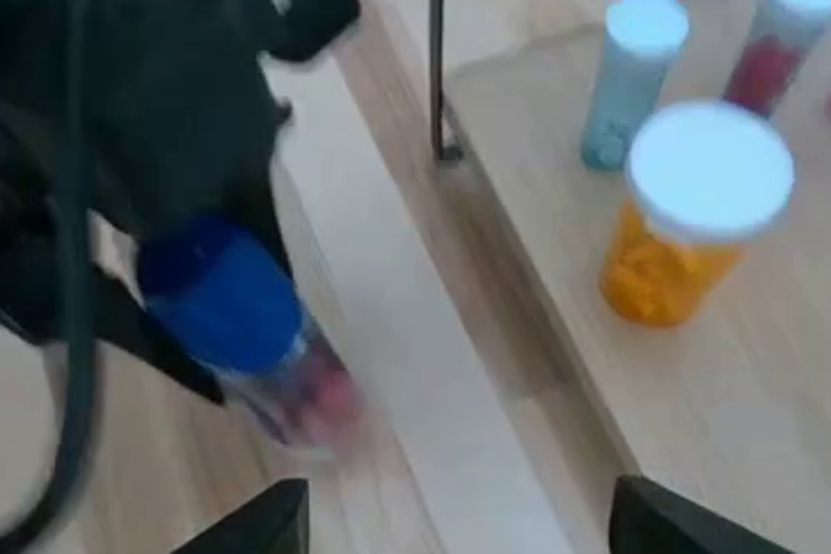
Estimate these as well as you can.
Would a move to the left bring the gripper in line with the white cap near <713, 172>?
No
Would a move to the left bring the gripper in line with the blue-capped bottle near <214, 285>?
Yes
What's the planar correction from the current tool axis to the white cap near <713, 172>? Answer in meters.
You'd move 0.080 meters to the right and 0.038 meters up.
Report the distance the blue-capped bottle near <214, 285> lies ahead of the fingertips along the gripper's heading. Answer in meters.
Around 0.120 meters to go.
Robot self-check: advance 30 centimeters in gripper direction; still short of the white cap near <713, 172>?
No
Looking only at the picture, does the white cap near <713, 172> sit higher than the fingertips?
Yes.
